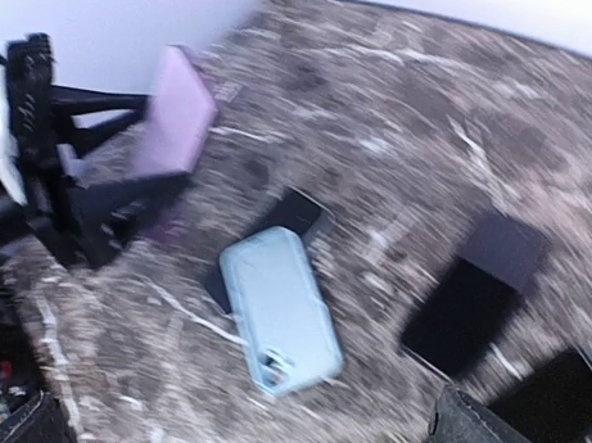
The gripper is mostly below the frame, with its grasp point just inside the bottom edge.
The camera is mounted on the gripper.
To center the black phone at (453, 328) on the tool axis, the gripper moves 16 centimeters to the right and 14 centimeters down.
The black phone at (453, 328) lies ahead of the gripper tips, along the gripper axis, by 18 centimeters.
